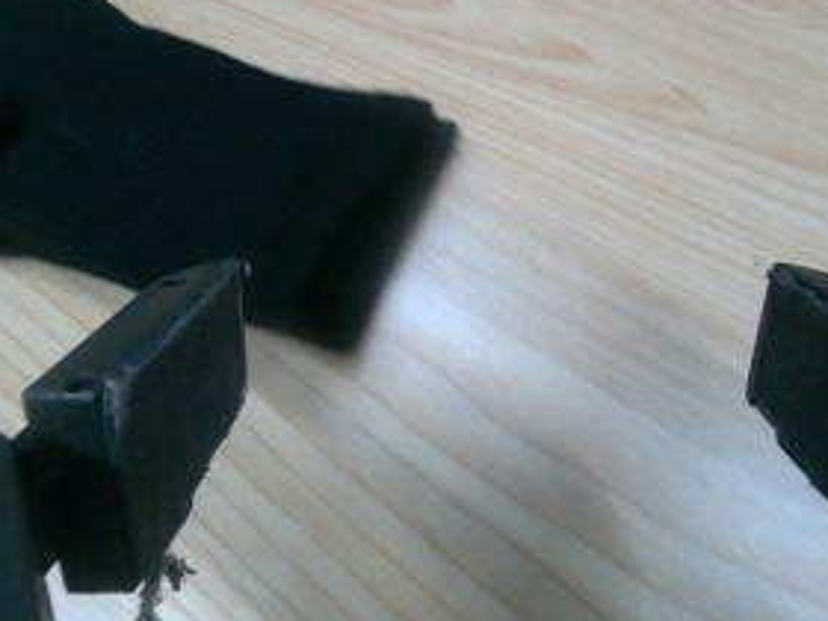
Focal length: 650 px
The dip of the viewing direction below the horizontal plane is 63°.
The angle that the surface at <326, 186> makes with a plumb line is 85°.
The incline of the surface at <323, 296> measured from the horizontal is 37°.
